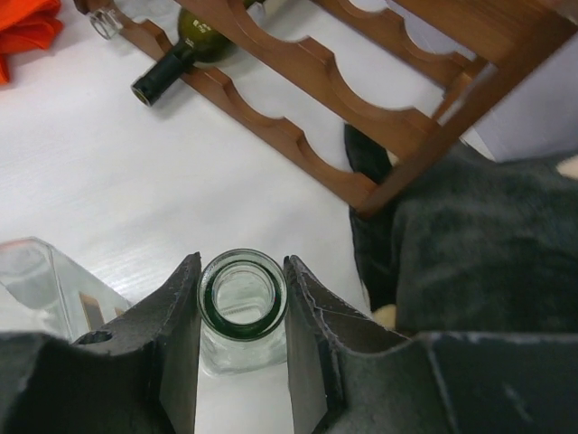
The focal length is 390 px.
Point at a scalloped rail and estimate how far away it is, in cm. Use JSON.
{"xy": [398, 128], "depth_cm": 28.8}
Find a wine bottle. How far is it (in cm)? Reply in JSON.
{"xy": [204, 47], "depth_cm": 41.5}
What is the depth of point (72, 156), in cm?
41.3
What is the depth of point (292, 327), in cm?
12.5
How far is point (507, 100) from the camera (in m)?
0.435
